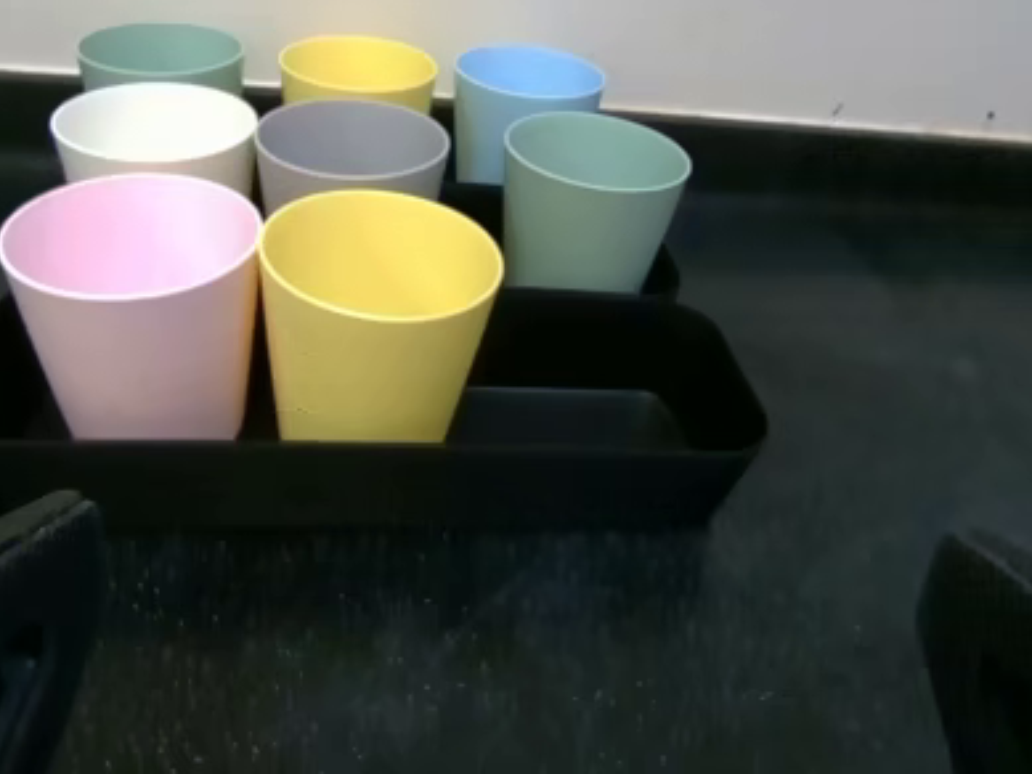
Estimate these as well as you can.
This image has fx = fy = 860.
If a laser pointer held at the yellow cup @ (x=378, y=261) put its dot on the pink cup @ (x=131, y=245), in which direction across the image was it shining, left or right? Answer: left
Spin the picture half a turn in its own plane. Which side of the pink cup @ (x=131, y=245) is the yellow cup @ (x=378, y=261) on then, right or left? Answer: left
